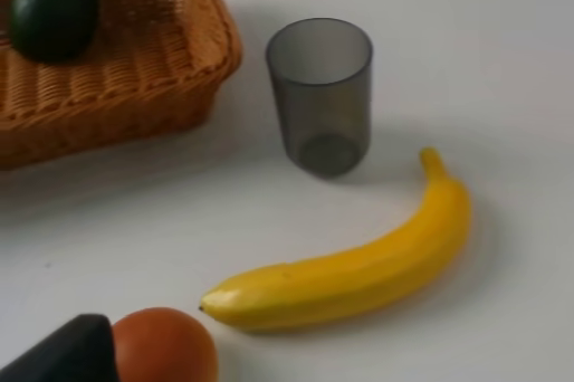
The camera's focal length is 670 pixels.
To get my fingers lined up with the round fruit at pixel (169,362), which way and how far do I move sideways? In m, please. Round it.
About 0.10 metres left, I think.

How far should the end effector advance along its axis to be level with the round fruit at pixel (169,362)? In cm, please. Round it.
I'd say 18 centimetres.

